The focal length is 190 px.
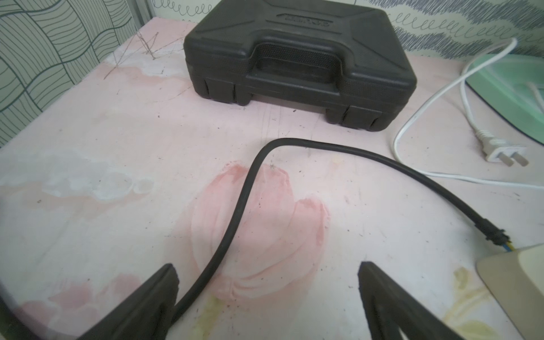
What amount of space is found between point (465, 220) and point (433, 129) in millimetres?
105

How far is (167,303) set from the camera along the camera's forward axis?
86mm

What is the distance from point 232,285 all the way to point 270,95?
0.17m

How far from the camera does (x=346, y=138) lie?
215 mm

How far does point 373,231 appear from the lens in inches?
6.18

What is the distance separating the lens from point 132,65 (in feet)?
0.92

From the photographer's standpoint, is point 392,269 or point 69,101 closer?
point 392,269

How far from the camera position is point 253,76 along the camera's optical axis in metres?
0.20

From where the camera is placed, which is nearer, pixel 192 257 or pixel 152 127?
pixel 192 257

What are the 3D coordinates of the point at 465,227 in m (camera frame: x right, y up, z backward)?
(0.172, -0.050, -0.167)

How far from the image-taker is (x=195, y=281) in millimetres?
133

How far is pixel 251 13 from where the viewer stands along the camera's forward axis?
8.97 inches

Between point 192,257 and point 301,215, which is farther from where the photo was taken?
point 301,215

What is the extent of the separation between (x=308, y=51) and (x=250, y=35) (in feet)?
0.21

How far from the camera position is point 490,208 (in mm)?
180

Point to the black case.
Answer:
(297, 68)

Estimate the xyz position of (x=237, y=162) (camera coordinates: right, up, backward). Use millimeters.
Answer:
(-32, 3, -190)

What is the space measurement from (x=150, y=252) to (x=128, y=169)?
0.08m
